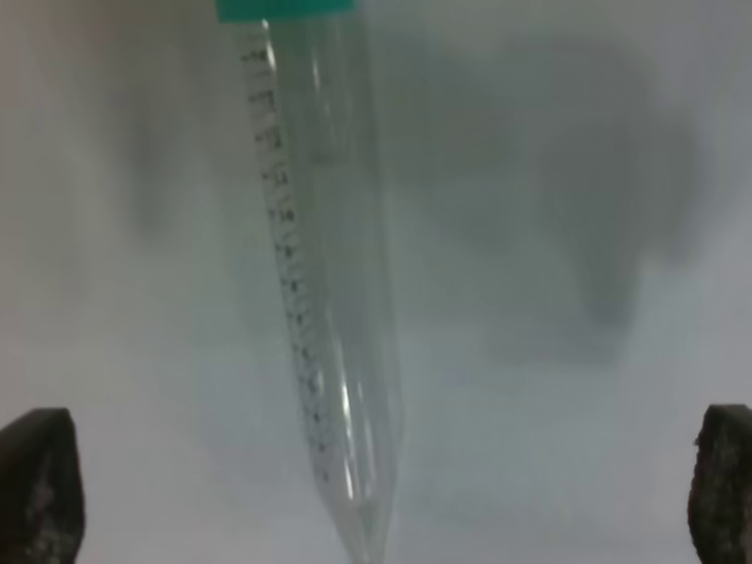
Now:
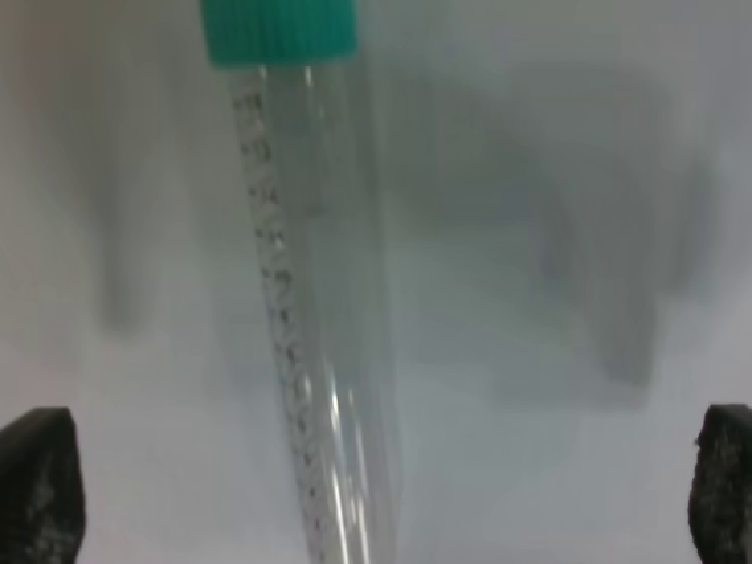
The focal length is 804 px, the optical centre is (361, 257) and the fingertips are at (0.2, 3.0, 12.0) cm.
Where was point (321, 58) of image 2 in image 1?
[319, 14]
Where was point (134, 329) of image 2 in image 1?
[148, 262]
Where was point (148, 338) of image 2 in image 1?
[162, 274]
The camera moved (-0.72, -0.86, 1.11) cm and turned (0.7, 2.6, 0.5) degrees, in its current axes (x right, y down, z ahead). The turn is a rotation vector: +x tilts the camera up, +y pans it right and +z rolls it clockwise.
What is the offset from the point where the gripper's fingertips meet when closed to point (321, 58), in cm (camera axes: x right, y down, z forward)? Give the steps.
In image 1: (319, 14)
Lens distortion: small
With the camera's turn undone = (319, 14) rotated by (-0.7, -2.6, -0.5) degrees = (280, 24)
Parallax in x = 280 - 321 = -41 px
Pixels from centre = 280 - 361 = -81 px
Depth = (focal length × move right - pixels from centre × move ahead) / parallax = (804 × (-0.72) - (-81) × 1.11) / (-41) = (-578.88 - (-89.91)) / (-41) = -488.97 / (-41) = 11.9 cm
Right of the camera = (x - centre x) × depth / focal length = (321 - 361) × 11.9 / 804 = -0.6 cm
Down from the camera = (y - centre y) × depth / focal length = (58 - 257) × 11.9 / 804 = -2.9 cm
Offset = (right, down, depth) - fingertips = (-0.6, -2.9, 11.9) - (0.2, 3.0, 12.0) = (-0.8, -5.9, -0.1) cm
Between the fingers? no
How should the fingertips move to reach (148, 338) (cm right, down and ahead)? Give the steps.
In image 1: (162, 274)
Lens distortion: small
With the camera's turn undone = (162, 274) rotated by (-0.7, -2.6, -0.5) degrees = (123, 286)
Parallax in y = 286 - 338 = -52 px
Pixels from centre = 286 - 257 = 29 px
Depth = (focal length × move down - pixels from centre × move ahead) / parallax = (804 × (-0.86) - 29 × 1.11) / (-52) = (-691.44 - 32.19) / (-52) = -723.63 / (-52) = 13.9 cm
Right of the camera = (x - centre x) × depth / focal length = (148 - 361) × 13.9 / 804 = -3.7 cm
Down from the camera = (y - centre y) × depth / focal length = (338 - 257) × 13.9 / 804 = 1.4 cm
Offset = (right, down, depth) - fingertips = (-3.7, 1.4, 13.9) - (0.2, 3.0, 12.0) = (-3.9, -1.6, 1.9) cm
Between the fingers? no
